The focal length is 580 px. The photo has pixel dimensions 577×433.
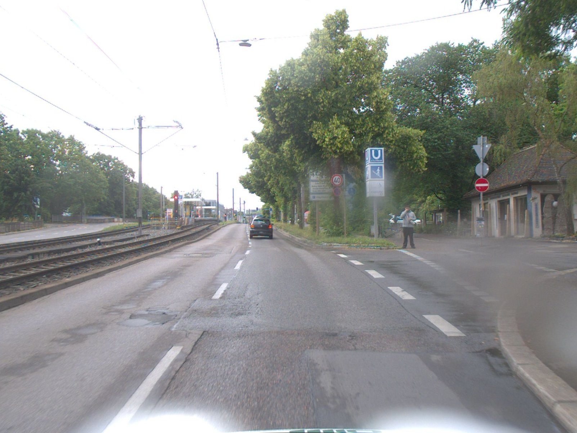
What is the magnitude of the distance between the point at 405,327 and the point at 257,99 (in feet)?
84.8

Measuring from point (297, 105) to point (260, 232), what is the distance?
38.5 ft

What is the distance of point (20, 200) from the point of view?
7057cm

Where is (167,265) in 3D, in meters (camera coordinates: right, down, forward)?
(-3.45, 1.33, 16.67)

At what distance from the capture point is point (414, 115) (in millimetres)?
46009

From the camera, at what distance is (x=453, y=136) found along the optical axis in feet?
144

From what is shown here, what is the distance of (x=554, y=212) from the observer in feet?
105

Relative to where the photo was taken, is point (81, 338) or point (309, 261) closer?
point (81, 338)

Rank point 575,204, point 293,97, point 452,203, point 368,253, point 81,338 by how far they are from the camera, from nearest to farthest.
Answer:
point 81,338 → point 368,253 → point 293,97 → point 575,204 → point 452,203

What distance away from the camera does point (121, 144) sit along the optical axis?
40343mm

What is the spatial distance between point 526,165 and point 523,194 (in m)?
2.35

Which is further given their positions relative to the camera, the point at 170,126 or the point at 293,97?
the point at 170,126

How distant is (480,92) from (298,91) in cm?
1025

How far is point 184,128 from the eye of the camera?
40821 mm

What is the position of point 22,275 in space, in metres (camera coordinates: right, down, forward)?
(-6.49, 1.38, 14.43)

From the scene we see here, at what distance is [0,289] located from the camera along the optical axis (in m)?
10.9

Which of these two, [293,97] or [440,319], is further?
[293,97]

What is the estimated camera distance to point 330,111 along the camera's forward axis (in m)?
31.7

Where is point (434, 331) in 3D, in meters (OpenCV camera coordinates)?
(1.94, 1.45, 7.67)

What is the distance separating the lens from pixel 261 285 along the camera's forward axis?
39.3ft

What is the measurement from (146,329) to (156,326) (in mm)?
337

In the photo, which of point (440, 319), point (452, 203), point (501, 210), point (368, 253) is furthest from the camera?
point (452, 203)

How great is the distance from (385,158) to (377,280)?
20909 mm
